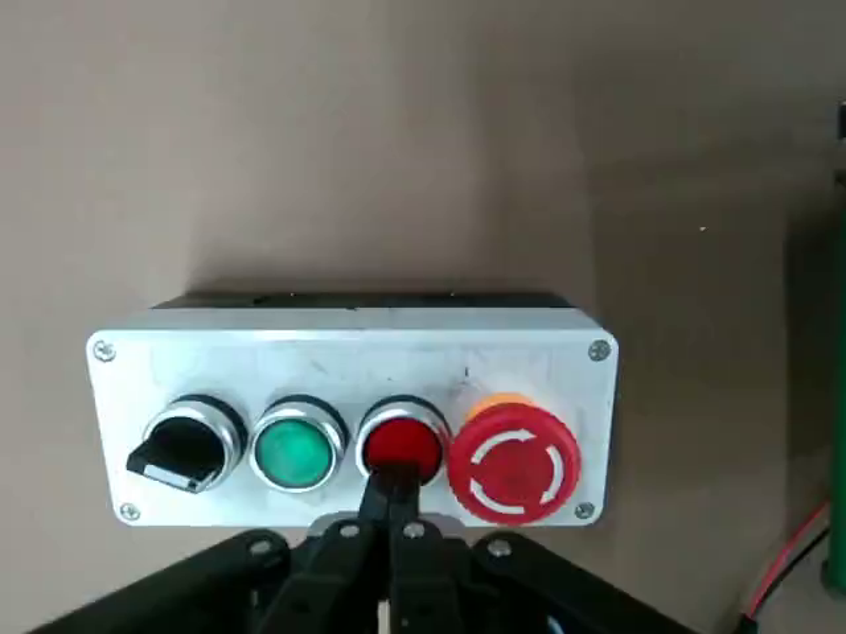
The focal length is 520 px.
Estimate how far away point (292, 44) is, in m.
0.199
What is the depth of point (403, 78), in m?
0.202
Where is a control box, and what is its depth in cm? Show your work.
Pixel: (251, 410)
Edges: (97, 410), (612, 410)
Span in the image = 612 − 97 = 515 px
True span ≈ 16.8 cm
Distance from the camera = focal length × true span ÷ span in the image = 520 × 16.8 ÷ 515 = 17.0 cm
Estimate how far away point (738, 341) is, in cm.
22.8
